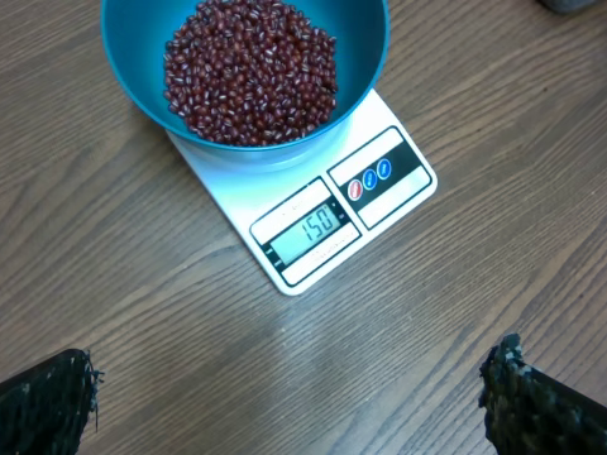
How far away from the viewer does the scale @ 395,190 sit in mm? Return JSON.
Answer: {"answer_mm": 317}
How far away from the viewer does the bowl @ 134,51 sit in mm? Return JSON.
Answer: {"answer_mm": 253}
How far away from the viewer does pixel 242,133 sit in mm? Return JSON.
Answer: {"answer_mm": 275}
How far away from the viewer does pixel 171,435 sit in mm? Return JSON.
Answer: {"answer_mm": 285}
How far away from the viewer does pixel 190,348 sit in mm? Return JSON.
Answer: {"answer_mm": 297}
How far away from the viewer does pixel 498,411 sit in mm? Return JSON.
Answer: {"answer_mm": 92}
